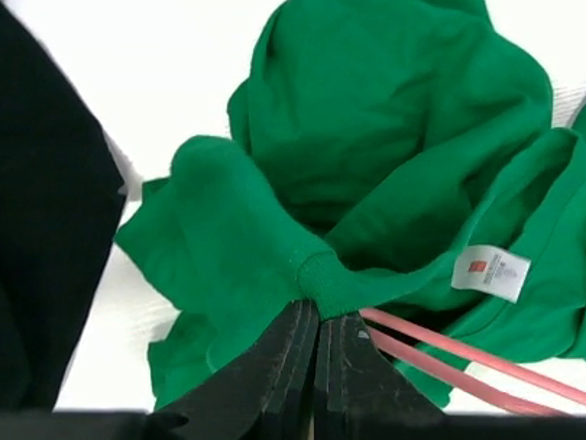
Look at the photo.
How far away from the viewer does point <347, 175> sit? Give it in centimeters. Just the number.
31.1
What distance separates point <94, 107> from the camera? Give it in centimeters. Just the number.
35.2
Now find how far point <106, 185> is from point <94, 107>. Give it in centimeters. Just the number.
4.8
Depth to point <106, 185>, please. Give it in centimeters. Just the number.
34.6
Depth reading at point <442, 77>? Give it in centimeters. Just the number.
30.5
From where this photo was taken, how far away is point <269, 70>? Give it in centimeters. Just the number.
31.4
